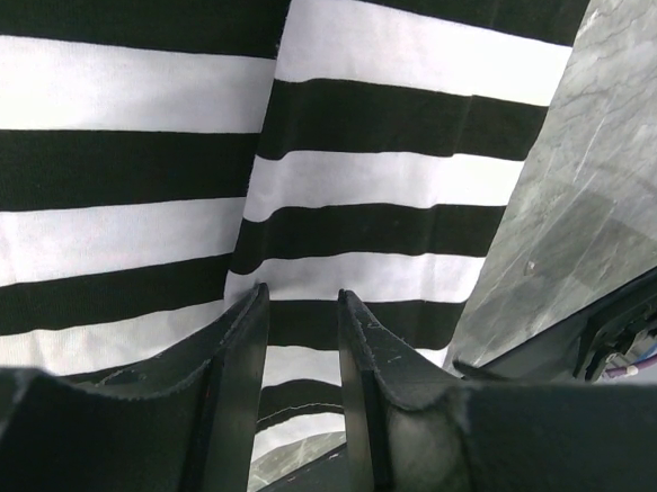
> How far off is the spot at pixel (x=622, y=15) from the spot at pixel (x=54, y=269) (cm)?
20.4 cm
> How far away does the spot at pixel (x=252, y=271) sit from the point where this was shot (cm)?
13.8 cm
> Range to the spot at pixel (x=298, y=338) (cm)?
16.3 cm
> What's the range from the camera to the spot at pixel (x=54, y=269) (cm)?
11.3 cm
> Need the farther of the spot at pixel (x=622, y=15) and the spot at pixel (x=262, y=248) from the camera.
The spot at pixel (x=622, y=15)
